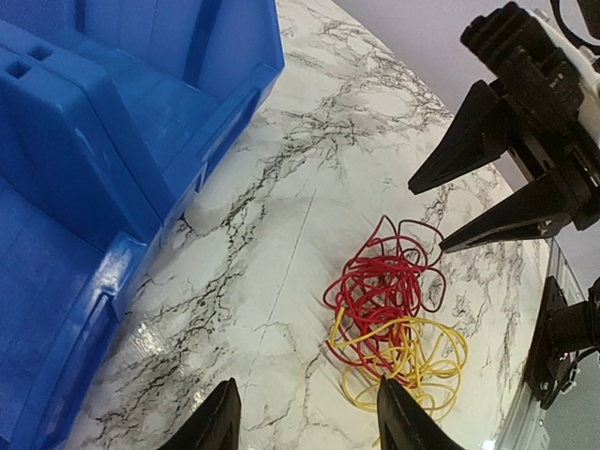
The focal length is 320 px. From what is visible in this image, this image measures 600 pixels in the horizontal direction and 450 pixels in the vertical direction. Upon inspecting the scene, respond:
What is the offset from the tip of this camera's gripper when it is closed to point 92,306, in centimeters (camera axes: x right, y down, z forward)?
(-8.3, -2.4, 0.8)

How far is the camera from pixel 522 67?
7.0 centimetres

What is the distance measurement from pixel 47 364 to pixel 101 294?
3.7cm

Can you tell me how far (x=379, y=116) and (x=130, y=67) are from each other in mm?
259

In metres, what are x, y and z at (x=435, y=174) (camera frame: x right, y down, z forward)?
(0.079, -0.034, 0.180)

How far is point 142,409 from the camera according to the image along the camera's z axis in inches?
5.28

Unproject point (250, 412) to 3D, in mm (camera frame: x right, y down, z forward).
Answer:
(-31, 103, 158)

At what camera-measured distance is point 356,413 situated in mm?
183

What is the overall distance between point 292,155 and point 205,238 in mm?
104

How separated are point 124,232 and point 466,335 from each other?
0.914 ft

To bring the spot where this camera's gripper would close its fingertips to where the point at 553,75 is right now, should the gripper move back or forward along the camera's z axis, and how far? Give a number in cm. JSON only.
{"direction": "back", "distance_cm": 2.8}

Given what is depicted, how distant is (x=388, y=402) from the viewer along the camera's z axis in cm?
7.8

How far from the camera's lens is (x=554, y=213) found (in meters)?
0.12

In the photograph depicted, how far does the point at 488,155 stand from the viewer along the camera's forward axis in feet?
0.58

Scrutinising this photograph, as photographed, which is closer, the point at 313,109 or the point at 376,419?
the point at 376,419

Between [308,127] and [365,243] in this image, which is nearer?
[365,243]

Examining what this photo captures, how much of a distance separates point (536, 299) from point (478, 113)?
0.33 m

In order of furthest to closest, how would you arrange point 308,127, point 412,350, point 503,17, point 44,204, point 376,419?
point 308,127 > point 412,350 > point 376,419 > point 44,204 > point 503,17

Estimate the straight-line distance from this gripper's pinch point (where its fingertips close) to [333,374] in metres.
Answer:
0.10

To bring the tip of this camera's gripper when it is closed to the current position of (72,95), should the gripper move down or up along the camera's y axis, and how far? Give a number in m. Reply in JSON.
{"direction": "up", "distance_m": 0.094}

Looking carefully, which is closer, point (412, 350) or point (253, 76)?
point (253, 76)

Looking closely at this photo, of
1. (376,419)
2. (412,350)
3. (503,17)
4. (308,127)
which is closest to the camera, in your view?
(503,17)

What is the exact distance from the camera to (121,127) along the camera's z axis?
9.3cm

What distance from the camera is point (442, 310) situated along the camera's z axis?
0.25 meters

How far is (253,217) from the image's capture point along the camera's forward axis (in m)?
0.21

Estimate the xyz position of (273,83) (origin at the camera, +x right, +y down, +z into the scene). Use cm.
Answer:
(-2.3, -10.4, 20.6)

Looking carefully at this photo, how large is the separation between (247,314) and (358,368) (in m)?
0.08
